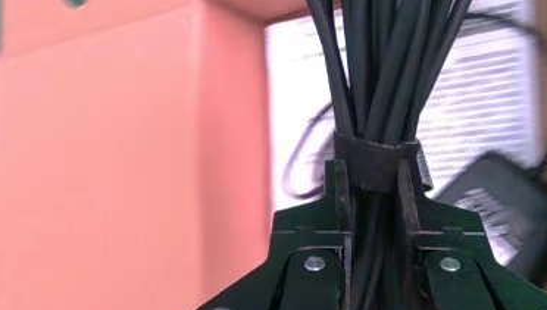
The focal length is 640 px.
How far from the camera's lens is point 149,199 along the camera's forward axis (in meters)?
0.353

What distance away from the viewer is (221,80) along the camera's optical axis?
337mm

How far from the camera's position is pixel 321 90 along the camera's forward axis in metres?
0.327

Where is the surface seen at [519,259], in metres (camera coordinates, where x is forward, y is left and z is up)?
(0.237, -0.095, -0.040)

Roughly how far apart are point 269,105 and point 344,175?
0.200 metres

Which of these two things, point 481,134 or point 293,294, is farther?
point 481,134

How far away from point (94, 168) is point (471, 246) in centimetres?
29.8

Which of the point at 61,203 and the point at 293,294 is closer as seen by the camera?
the point at 293,294

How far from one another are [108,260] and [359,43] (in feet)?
0.872

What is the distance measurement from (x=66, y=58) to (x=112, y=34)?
4.8cm

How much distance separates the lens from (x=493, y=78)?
27.0 centimetres

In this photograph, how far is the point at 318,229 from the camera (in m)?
0.135

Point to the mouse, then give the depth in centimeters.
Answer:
(513, 215), 24.2 centimeters

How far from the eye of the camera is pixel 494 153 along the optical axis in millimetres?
252

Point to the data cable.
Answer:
[383, 31]

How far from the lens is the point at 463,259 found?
11.8cm

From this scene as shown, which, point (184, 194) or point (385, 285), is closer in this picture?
point (385, 285)

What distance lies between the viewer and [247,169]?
34.2 cm

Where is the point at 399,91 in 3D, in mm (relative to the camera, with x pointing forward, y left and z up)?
(148, -30, 15)
